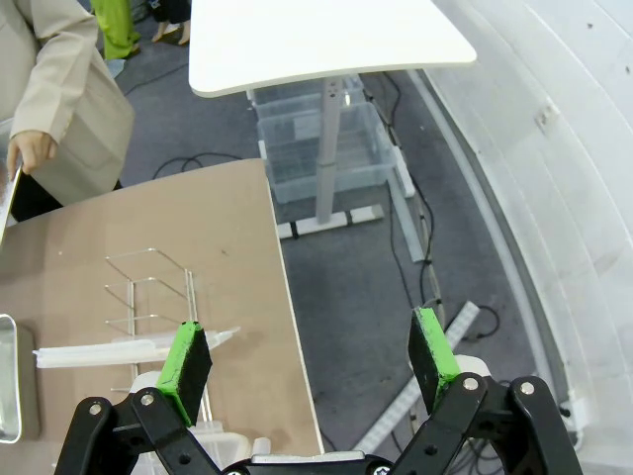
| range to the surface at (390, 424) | 45 in |
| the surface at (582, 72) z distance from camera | 31 in |
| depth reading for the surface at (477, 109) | 57 in |
